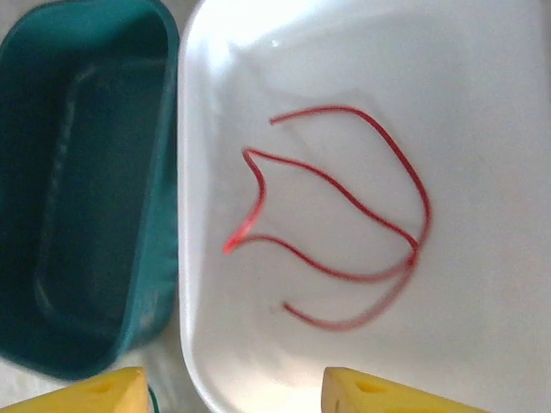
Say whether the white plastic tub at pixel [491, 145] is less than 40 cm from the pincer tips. yes
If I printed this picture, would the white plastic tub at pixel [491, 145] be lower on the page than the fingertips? no
